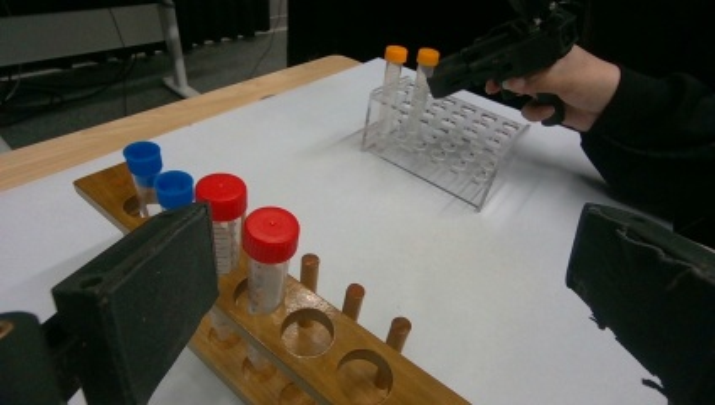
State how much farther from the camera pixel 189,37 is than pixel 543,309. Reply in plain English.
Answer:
The front-to-back separation from pixel 543,309 back to pixel 189,37 is 1.9 meters.
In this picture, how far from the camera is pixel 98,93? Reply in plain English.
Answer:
In this image, the depth of pixel 98,93 is roughly 1.7 meters.
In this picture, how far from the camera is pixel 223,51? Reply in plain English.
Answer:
The distance between the camera and pixel 223,51 comes out to 2.3 meters.
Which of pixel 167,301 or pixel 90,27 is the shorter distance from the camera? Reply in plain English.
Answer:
Out of pixel 167,301 and pixel 90,27, closest to the camera is pixel 167,301.
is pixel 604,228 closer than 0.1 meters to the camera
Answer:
yes
